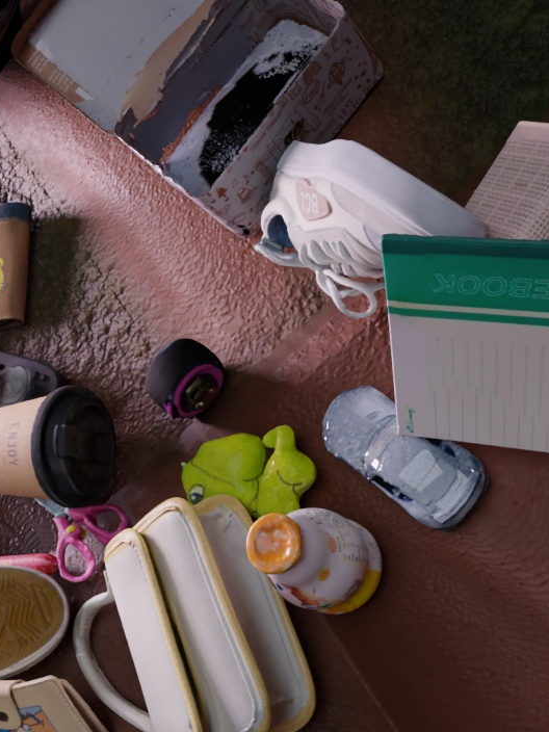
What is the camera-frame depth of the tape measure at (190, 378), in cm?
70.7
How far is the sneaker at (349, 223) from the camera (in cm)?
61.2
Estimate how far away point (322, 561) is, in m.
0.557
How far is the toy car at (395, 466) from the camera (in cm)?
61.8
